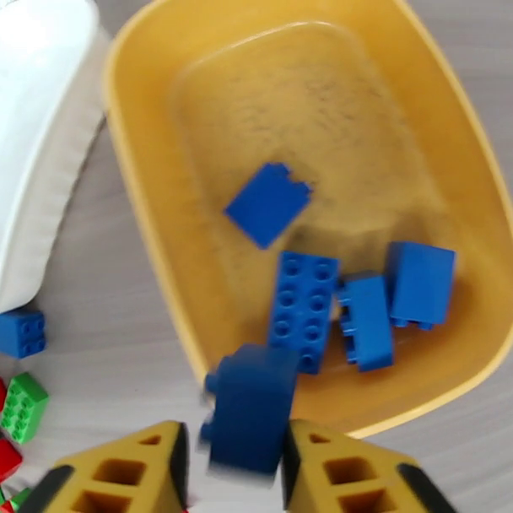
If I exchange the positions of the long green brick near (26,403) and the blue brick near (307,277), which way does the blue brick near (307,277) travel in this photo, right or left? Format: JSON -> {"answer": "left"}
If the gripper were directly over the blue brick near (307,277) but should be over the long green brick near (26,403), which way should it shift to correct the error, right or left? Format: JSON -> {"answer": "left"}
